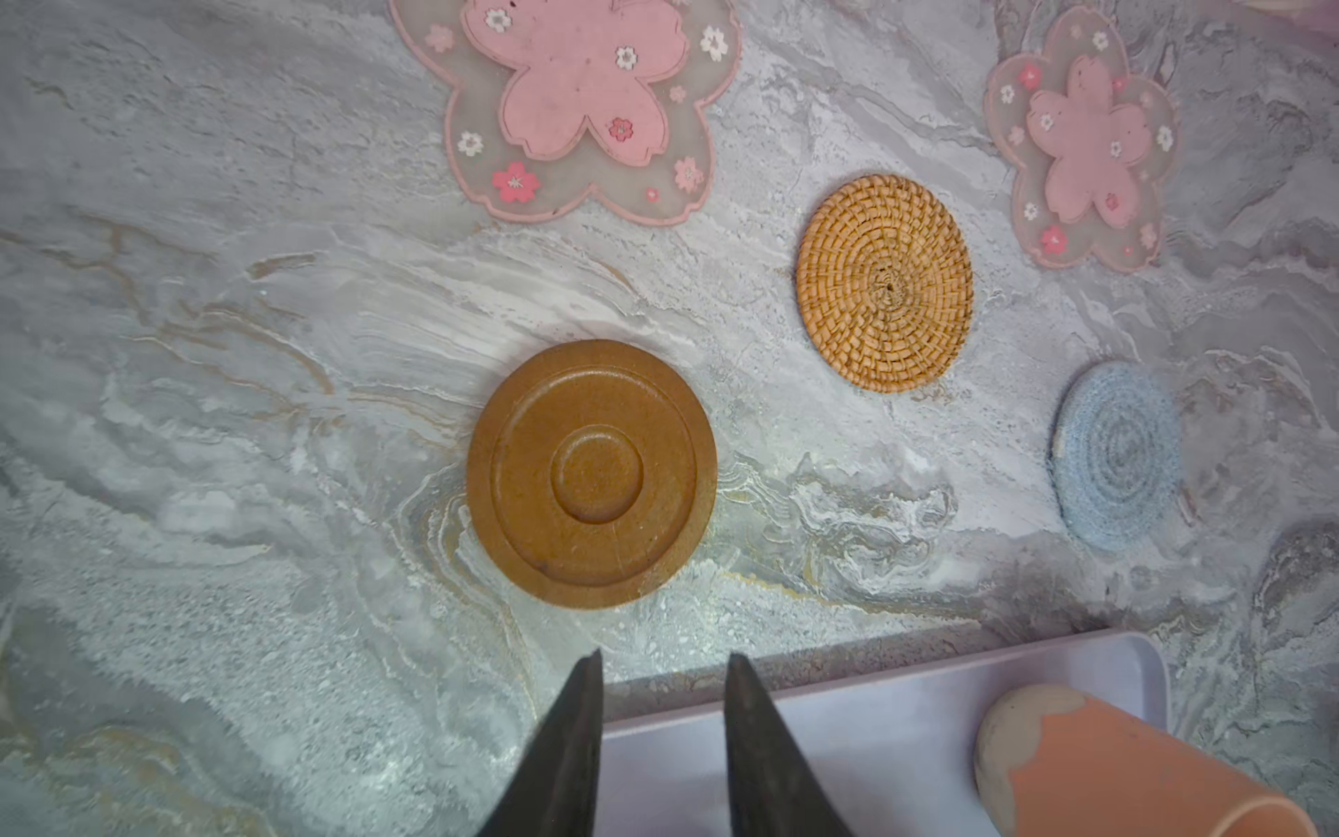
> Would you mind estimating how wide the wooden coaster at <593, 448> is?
4.2 inches
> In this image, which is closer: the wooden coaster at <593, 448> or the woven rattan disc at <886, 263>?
the wooden coaster
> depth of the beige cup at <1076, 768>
8.5 inches
